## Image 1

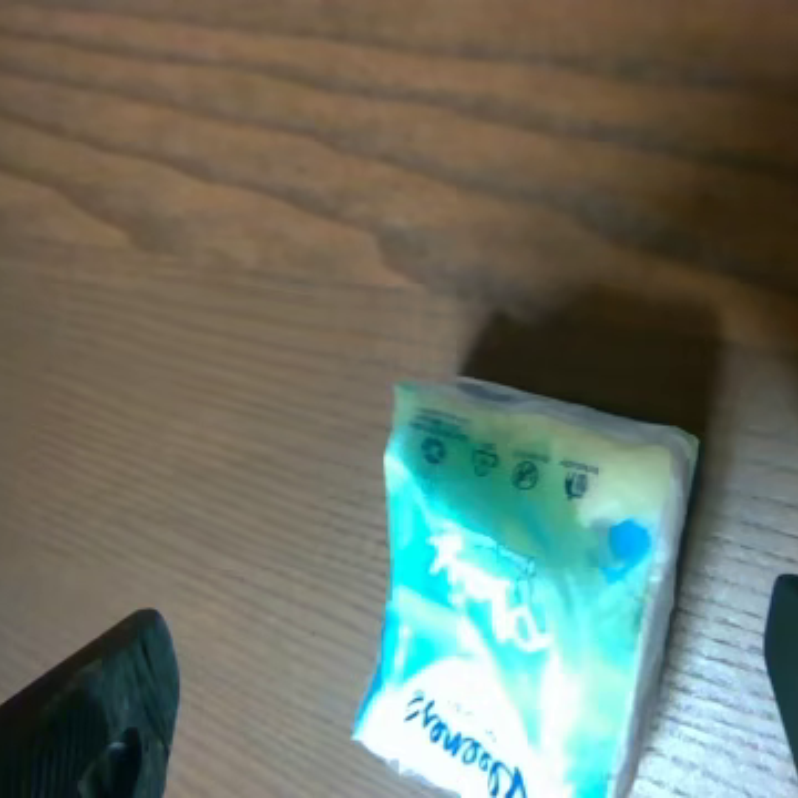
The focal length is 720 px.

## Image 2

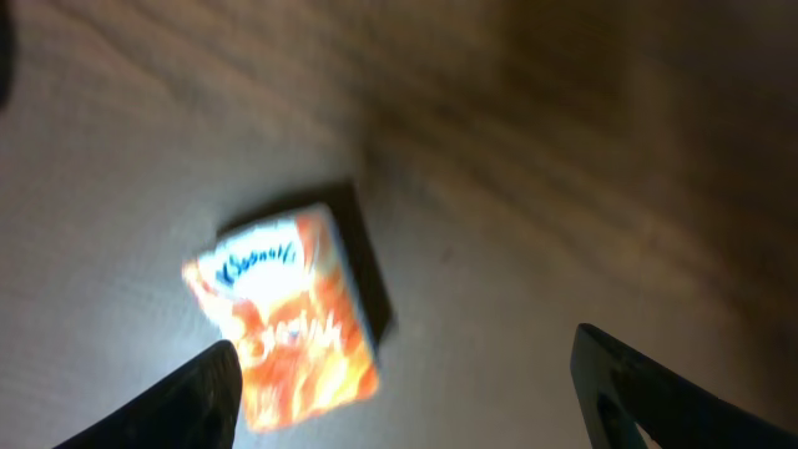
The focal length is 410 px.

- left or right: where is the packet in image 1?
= right
